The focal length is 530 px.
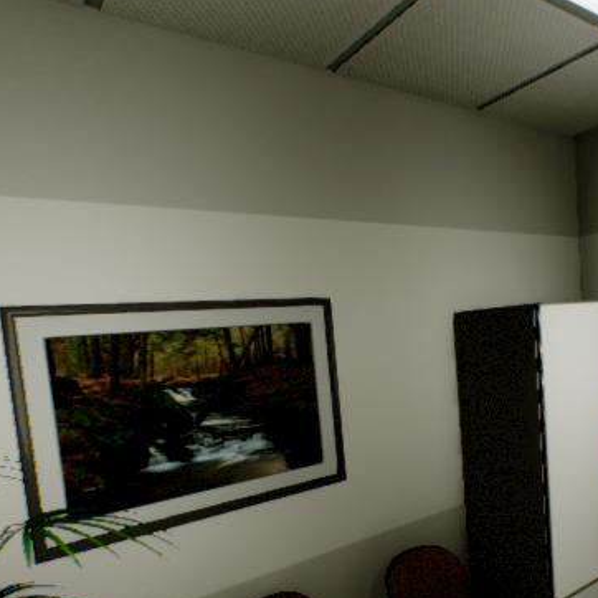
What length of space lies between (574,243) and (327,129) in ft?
6.65

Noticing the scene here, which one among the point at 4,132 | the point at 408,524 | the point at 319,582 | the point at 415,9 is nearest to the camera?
the point at 4,132

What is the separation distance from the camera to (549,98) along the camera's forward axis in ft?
9.96

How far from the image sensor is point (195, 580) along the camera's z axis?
2.13m

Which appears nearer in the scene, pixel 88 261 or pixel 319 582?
pixel 88 261

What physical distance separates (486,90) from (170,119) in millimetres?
1667

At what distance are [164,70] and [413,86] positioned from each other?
1248 millimetres

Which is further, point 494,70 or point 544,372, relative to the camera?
point 494,70

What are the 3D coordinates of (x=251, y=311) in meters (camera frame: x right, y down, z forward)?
(-0.19, 0.07, 2.38)

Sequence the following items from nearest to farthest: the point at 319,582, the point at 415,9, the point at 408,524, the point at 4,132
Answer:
the point at 4,132 → the point at 415,9 → the point at 319,582 → the point at 408,524

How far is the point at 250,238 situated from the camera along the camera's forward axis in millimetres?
2432

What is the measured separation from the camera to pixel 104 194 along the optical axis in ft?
7.16

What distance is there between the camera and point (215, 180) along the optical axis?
239 centimetres

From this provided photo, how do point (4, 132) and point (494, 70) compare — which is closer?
point (4, 132)

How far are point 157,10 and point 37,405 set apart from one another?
151 centimetres

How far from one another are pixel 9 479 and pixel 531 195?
3.17 metres

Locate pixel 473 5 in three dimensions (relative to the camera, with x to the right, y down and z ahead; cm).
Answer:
(70, -114, 220)

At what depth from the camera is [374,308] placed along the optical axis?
271 centimetres

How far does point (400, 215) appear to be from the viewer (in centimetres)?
285

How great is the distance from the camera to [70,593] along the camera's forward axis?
1.93 m

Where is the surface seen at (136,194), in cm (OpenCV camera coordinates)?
(-60, -38, 223)

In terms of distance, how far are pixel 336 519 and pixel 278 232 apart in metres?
1.39

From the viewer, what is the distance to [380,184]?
2.80 m
